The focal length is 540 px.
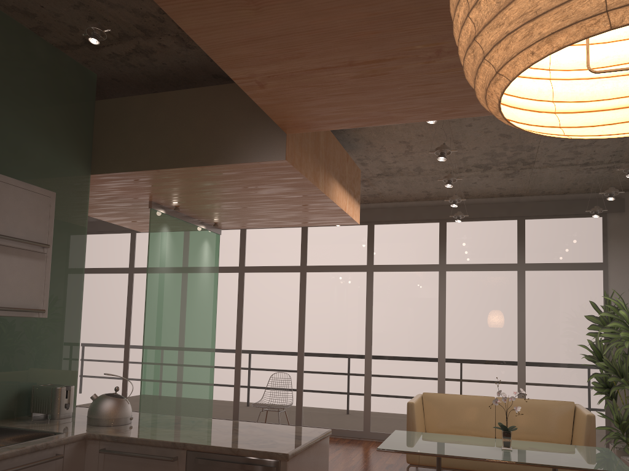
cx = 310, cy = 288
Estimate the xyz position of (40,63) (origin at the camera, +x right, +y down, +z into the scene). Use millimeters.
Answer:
(-1792, -1495, 3603)

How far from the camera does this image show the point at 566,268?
7.02 m

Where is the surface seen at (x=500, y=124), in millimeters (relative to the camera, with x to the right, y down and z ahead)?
(1705, -1464, 4853)

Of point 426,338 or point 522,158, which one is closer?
point 522,158

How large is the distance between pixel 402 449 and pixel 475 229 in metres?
3.97

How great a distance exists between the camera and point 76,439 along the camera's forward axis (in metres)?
2.93

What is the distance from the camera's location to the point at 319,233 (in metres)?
8.13

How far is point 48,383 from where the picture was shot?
367 cm

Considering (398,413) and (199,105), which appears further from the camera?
(398,413)

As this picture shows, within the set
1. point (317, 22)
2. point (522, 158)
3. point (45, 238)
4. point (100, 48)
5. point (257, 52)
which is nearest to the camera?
point (317, 22)

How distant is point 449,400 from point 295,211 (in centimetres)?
285

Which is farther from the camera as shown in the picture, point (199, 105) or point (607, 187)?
point (607, 187)

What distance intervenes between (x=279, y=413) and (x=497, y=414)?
114 inches

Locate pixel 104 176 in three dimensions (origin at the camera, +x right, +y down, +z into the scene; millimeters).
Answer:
(-1550, -843, 4084)

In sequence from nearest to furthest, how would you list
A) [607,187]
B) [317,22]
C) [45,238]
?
[317,22] < [45,238] < [607,187]

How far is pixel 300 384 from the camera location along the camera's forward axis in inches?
315

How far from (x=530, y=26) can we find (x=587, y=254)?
728 centimetres

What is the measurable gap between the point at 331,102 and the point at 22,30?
6.83 ft

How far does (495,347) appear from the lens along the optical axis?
23.7 feet

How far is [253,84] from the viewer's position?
2.88m

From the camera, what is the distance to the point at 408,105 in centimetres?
308

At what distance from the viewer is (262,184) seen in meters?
4.17

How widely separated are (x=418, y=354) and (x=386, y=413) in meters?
0.94
